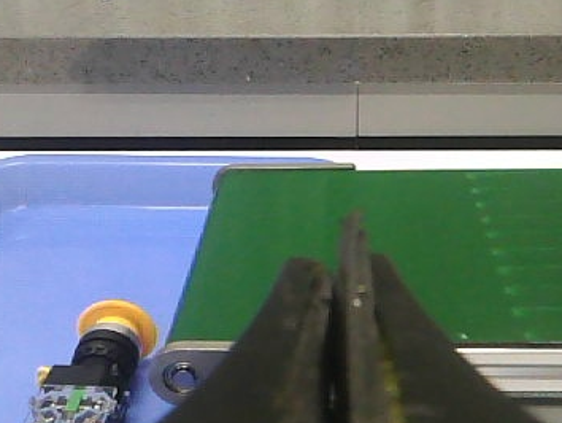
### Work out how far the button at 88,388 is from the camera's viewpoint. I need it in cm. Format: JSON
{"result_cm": 35.2}

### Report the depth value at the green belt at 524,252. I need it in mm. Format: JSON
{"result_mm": 361}

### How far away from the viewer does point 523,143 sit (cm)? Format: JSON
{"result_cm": 61.3}

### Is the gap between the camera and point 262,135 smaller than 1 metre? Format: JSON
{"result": true}

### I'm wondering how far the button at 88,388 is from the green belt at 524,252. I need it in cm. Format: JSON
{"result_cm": 20.3}

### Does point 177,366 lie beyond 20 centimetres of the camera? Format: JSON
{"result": true}

